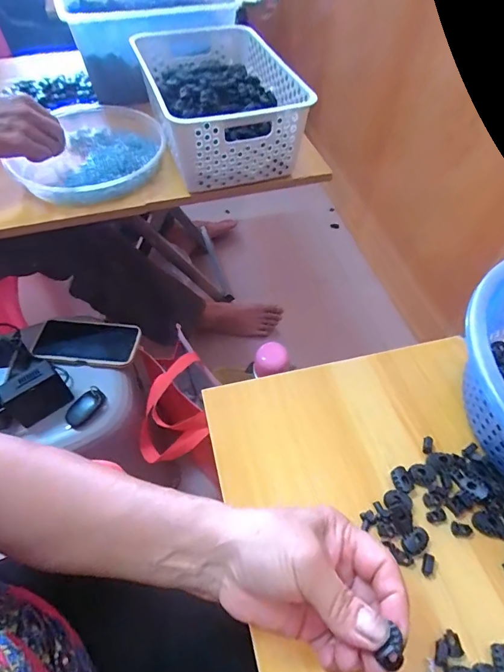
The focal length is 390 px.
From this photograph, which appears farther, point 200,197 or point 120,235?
point 120,235

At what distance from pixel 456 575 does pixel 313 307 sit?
1182 mm

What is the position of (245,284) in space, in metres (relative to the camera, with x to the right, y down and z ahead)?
(-0.025, -0.183, 1.393)

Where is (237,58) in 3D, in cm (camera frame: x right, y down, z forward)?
(-2.5, -48.3, 68.5)

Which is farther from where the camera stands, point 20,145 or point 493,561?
point 20,145

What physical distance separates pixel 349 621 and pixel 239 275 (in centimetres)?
122.3

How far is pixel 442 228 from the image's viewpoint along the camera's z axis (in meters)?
1.016

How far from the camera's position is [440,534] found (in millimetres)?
320

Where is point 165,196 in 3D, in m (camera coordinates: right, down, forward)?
(-0.125, -0.201, 0.567)

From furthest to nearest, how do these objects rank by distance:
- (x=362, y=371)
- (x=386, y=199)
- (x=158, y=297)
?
(x=386, y=199) → (x=158, y=297) → (x=362, y=371)

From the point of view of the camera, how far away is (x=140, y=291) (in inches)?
34.37

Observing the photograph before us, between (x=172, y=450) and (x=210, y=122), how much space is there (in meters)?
0.450

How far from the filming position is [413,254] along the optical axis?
1.099 meters

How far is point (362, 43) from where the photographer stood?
115.3 centimetres

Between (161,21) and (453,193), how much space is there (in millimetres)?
725

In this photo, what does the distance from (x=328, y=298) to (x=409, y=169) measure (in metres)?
0.558

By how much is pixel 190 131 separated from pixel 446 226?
2.539 ft

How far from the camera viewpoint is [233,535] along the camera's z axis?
0.778 feet

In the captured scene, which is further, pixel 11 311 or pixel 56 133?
pixel 11 311

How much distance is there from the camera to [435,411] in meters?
0.381

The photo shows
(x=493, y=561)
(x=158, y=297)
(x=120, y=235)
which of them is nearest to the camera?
(x=493, y=561)

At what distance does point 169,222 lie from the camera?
1.052 m

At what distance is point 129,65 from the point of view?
65.0 cm
